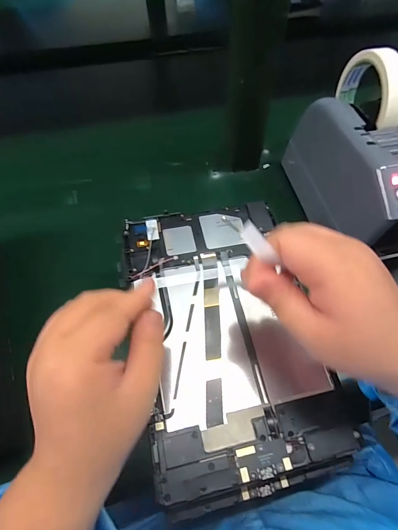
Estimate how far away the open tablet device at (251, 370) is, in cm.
26.4
